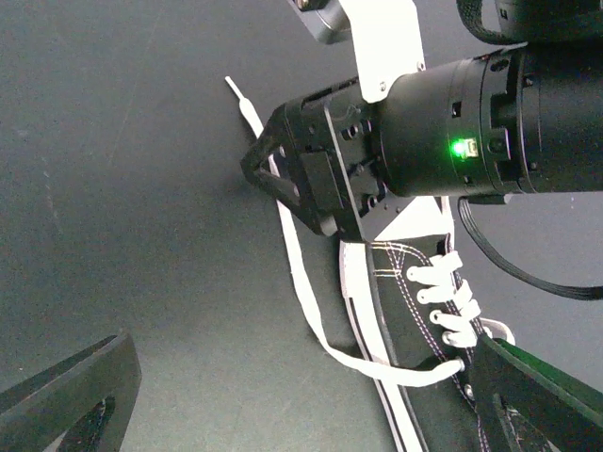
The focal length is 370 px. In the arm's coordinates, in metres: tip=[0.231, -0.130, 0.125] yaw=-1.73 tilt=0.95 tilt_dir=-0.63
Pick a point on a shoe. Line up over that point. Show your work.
Shoe: pixel (413, 311)
Spot straight below the gripper: (182, 360)
Error right in the picture ≈ 0.135 m
Error up in the picture ≈ 0.033 m
Picture right, in the arm's axes = (cos(yaw), sin(yaw)) = (cos(-1.73), sin(-1.73)) = (-0.159, -0.987)
Picture up, in the arm's axes = (-sin(yaw), cos(yaw)) = (0.987, -0.159)
Move = error right × picture right + error up × picture up = 0.135 × (-0.159, -0.987) + 0.033 × (0.987, -0.159) = (0.011, -0.138) m
Target = tip + move = (0.231, -0.130) + (0.011, -0.138) = (0.242, -0.268) m
Length of the move = √(0.011² + (-0.138)²) = 0.138 m
Already lined up (within 0.02 m)? 0.138 ≥ 0.02, so no
